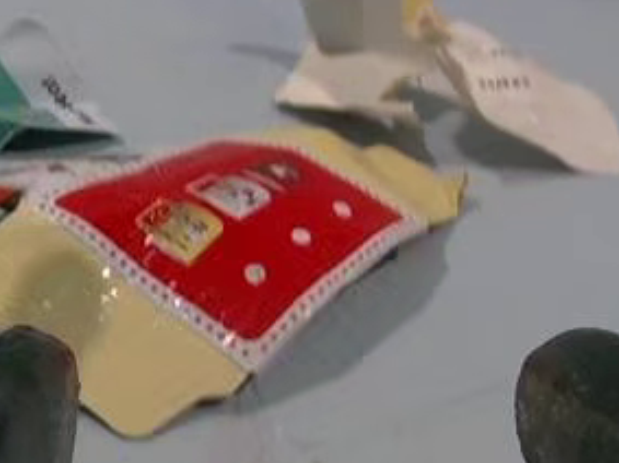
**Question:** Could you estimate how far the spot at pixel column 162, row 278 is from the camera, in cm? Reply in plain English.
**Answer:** Measured from the camera, the spot at pixel column 162, row 278 is 22.7 cm away.

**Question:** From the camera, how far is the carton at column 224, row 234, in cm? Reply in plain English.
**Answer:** Measured from the camera, the carton at column 224, row 234 is 24.0 cm away.

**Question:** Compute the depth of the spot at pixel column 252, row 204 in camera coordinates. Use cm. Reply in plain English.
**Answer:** From where the picture was taken, the spot at pixel column 252, row 204 is about 25.3 cm away.

